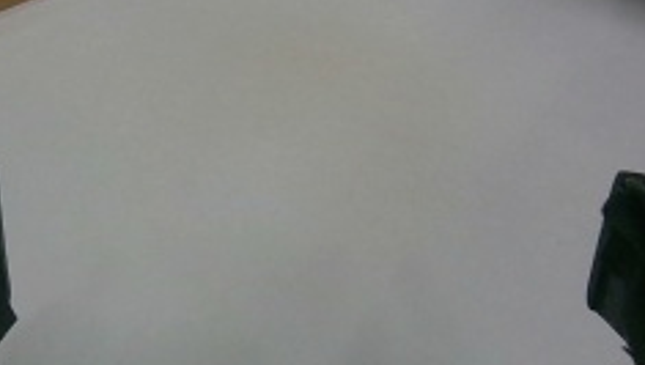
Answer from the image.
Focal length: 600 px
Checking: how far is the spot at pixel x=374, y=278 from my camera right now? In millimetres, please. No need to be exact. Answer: 203
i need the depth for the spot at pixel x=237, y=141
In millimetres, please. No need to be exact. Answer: 244
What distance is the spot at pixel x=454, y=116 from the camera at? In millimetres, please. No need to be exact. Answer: 287
